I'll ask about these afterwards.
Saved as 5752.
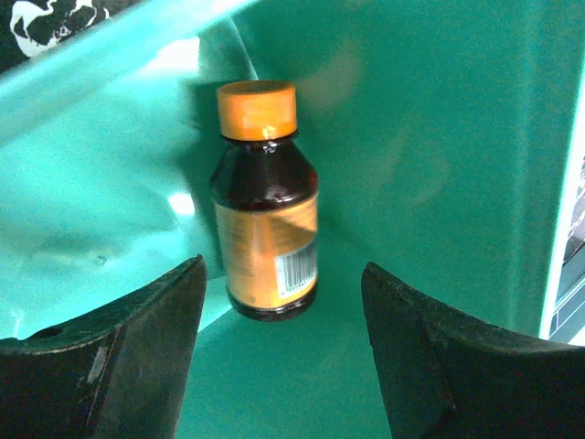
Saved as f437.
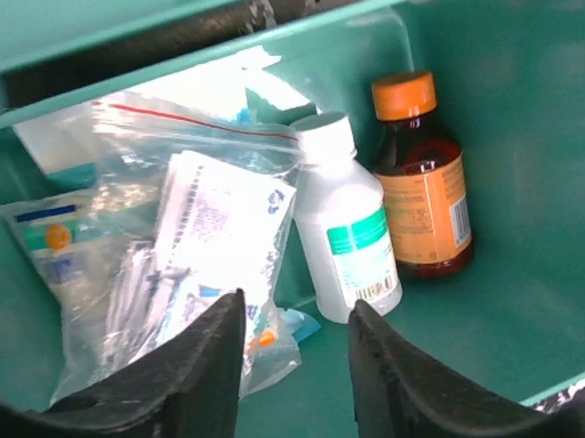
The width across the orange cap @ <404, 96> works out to 27 mm.
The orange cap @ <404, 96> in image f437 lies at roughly 237 mm from the camera.
